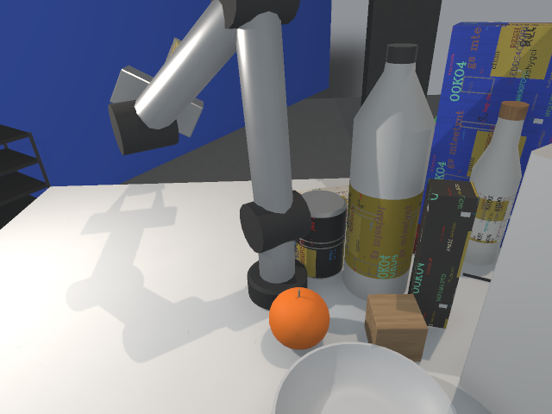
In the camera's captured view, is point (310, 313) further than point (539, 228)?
Yes

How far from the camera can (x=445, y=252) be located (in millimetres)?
412

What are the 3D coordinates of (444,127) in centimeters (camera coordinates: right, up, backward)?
(25.0, 11.8, -56.6)

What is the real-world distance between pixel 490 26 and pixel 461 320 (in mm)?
373

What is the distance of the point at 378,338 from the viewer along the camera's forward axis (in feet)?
1.33

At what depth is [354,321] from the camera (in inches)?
18.85

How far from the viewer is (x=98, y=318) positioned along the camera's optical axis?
497 mm

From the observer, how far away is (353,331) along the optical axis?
1.524 ft

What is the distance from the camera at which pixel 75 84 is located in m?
2.38

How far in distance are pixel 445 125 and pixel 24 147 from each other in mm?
2400

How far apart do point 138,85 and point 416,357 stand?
52.9 centimetres

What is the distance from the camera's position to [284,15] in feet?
1.22

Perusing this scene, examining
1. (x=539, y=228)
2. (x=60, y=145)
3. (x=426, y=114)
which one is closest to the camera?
(x=539, y=228)

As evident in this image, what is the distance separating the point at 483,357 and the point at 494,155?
0.874 feet

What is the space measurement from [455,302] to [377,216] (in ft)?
0.57

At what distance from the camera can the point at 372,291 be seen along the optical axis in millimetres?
498

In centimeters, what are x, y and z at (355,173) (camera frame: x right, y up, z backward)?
(9.3, 3.9, -44.5)

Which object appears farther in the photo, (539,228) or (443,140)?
(443,140)

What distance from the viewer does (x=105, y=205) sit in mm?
766

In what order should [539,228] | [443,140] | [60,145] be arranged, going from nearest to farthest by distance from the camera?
1. [539,228]
2. [443,140]
3. [60,145]

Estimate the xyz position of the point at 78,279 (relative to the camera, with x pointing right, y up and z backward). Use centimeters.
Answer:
(-29.4, -10.7, -56.9)

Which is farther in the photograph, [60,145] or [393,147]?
[60,145]

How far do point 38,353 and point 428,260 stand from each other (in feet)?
1.52
